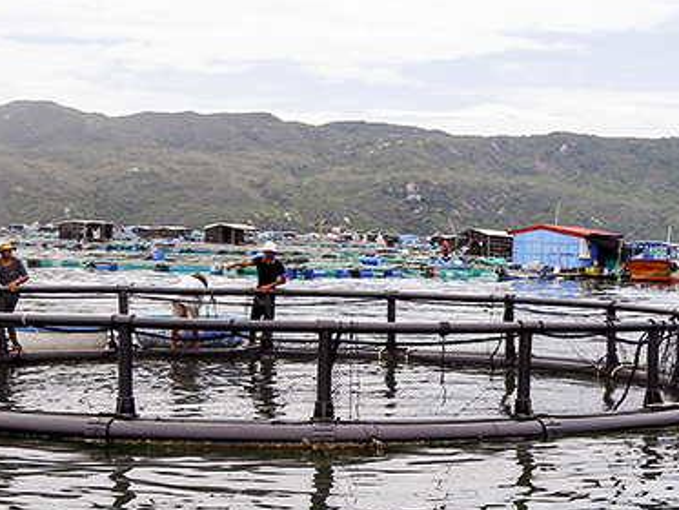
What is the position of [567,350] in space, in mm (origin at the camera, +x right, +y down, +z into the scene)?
(4230, 1789, 18088)

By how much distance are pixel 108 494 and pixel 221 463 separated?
59.8 inches

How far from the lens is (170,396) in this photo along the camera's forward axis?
561 inches

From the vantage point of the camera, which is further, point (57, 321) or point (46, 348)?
point (46, 348)

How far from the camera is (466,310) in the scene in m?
42.8

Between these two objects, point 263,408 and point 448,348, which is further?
point 448,348

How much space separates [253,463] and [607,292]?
66971 millimetres

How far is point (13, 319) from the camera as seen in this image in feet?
35.2

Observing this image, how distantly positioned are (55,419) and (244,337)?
7.91 metres

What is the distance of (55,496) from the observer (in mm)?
8854

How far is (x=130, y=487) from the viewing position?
30.2 feet

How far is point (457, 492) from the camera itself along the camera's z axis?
9437 mm

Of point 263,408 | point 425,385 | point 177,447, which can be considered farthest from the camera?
point 425,385

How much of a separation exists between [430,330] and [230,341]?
8.93 meters

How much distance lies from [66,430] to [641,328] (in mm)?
7104

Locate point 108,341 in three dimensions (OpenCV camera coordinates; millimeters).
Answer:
(-4274, 1600, 17388)

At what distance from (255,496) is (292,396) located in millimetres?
5554

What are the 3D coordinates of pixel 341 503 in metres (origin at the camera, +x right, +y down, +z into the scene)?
(0.01, 2.33, 8.90)

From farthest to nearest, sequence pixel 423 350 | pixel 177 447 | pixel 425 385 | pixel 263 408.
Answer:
pixel 423 350, pixel 425 385, pixel 263 408, pixel 177 447

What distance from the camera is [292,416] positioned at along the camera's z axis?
12973mm

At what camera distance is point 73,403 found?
13138mm

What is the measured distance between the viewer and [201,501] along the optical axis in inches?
347

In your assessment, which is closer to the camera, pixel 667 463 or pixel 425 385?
pixel 667 463
